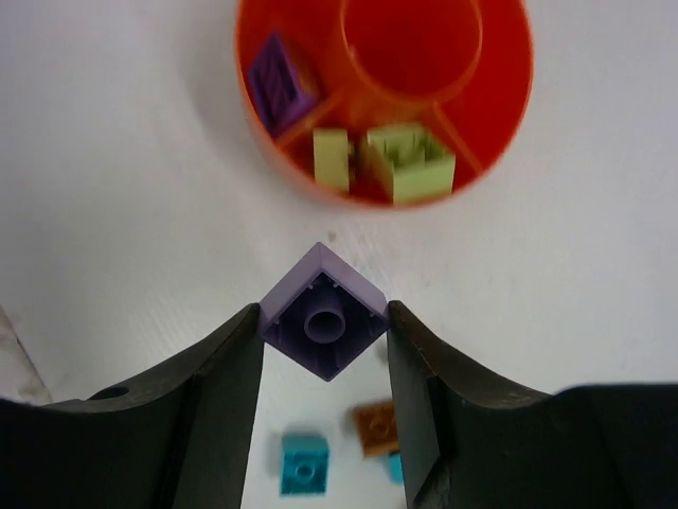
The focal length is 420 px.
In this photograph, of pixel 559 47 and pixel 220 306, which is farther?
pixel 559 47

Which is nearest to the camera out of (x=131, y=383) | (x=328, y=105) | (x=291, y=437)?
(x=131, y=383)

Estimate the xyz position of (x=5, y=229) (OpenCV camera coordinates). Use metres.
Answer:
(-0.202, -0.017, 0.250)

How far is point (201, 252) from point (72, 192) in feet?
0.279

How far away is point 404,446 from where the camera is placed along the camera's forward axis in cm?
10.7

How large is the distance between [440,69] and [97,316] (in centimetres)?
24.8

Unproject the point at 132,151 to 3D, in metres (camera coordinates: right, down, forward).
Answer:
(-0.130, -0.067, 0.260)

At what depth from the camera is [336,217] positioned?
28.9 centimetres

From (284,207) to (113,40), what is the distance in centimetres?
14.4

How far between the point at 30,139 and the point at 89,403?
0.822 feet

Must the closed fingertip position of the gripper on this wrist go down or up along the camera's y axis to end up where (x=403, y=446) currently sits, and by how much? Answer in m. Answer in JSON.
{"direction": "down", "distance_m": 0.030}

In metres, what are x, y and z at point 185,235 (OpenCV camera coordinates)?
(-0.100, -0.014, 0.270)

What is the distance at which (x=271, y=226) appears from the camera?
11.04 inches

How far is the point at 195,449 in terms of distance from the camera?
0.077m

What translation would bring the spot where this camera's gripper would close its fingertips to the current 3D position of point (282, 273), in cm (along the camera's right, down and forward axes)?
(-3.5, -0.9, 13.5)

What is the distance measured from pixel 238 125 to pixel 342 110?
96mm

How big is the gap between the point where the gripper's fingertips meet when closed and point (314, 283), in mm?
24

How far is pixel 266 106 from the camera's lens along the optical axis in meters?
0.215

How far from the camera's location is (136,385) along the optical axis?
0.080 m

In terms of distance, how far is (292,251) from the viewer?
0.284 meters

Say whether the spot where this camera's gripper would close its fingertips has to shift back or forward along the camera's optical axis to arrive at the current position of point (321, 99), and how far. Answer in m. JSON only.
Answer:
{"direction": "forward", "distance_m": 0.054}

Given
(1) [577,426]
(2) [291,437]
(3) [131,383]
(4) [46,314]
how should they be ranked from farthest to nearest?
(2) [291,437] > (4) [46,314] > (3) [131,383] > (1) [577,426]

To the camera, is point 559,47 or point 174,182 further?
point 559,47

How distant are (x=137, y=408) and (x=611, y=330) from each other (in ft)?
1.235

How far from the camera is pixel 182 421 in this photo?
72mm

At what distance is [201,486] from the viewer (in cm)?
8.0

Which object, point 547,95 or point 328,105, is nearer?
point 328,105
